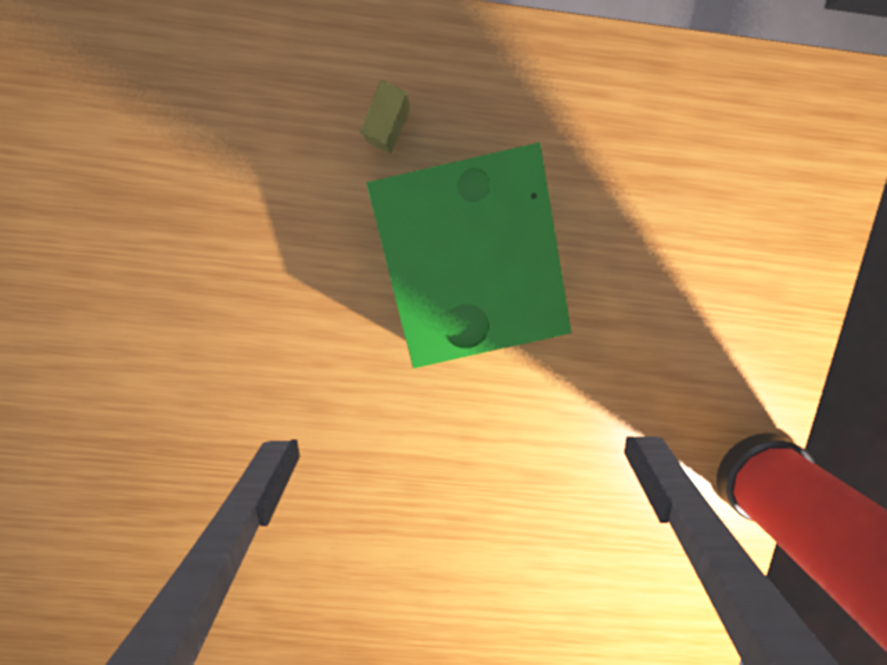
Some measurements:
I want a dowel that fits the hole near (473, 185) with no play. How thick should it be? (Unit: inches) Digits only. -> 1
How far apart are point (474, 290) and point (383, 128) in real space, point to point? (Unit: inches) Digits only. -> 5
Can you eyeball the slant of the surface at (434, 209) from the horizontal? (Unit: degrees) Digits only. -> 0
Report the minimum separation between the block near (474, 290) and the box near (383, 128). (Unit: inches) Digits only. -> 1
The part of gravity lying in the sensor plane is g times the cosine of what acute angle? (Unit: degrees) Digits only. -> 77
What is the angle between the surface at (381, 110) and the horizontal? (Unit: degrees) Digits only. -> 0
